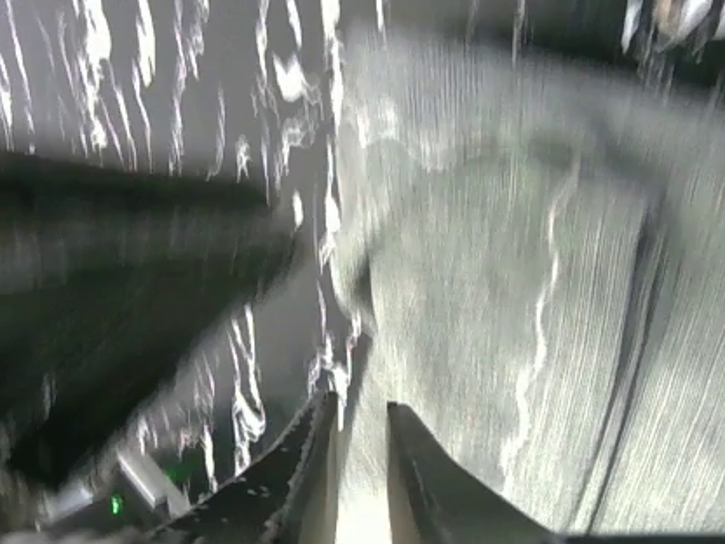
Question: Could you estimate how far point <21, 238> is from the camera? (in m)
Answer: The depth is 0.121 m.

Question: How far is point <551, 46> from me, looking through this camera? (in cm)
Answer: The camera is 17.1 cm from point <551, 46>.

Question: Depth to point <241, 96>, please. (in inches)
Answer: Depth: 10.9 in.

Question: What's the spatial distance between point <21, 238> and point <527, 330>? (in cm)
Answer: About 12.0 cm apart.

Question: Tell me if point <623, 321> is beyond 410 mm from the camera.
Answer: no

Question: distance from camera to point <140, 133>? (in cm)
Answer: About 35.1 cm from the camera.

